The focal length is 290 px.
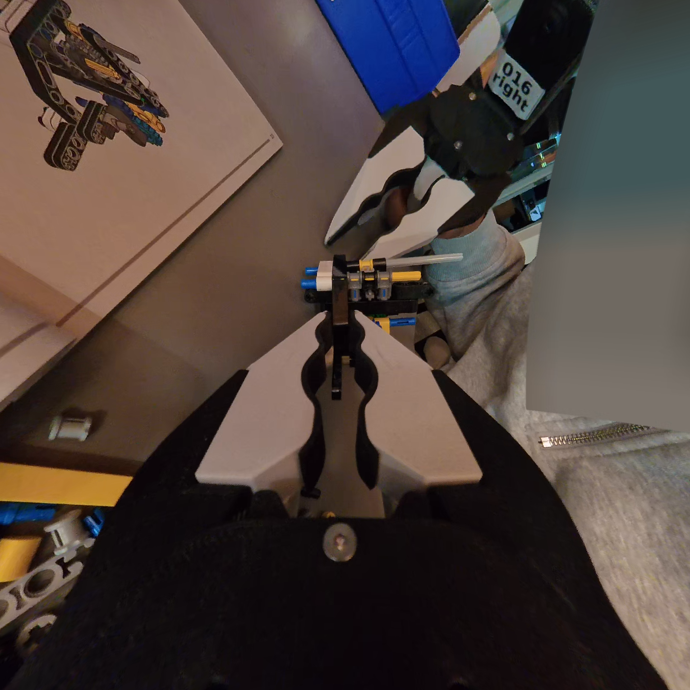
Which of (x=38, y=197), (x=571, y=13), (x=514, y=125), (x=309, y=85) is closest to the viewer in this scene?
(x=38, y=197)

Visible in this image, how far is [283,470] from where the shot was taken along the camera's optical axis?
66 millimetres

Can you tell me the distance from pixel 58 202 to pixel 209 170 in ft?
0.228

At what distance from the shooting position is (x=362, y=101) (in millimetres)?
341

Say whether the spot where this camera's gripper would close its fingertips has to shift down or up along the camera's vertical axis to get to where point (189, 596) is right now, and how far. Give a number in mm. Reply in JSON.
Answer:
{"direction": "down", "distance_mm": 52}

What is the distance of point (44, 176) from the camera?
0.093 meters

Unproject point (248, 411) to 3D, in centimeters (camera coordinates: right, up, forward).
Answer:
(-2.7, -1.8, 8.1)

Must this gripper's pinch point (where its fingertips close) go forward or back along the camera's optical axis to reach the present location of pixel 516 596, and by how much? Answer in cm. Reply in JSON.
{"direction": "back", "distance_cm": 10.9}

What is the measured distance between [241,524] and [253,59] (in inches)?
10.89

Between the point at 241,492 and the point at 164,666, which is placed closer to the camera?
the point at 164,666

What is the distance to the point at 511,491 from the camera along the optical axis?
0.203 feet

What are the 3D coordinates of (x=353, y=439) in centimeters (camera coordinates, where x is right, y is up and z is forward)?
(0.5, -5.9, 18.0)

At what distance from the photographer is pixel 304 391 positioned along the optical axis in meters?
0.087

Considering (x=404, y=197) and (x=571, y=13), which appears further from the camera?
(x=404, y=197)

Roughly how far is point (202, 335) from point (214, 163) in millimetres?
91

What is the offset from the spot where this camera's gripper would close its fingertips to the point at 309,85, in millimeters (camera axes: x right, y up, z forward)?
(-31, 212, 101)

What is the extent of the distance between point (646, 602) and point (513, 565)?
20.5 cm

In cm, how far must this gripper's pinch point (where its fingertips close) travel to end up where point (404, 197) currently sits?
16.6

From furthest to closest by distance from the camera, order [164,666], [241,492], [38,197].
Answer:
[38,197], [241,492], [164,666]

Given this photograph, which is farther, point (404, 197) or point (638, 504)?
point (404, 197)

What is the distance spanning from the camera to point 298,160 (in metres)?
0.211

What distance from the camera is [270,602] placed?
0.142 feet

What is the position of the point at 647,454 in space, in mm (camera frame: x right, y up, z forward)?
(206, -74, 197)

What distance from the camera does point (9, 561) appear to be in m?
0.068

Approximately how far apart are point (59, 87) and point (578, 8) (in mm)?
223

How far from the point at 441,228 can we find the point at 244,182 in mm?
128

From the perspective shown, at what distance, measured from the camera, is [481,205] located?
204mm
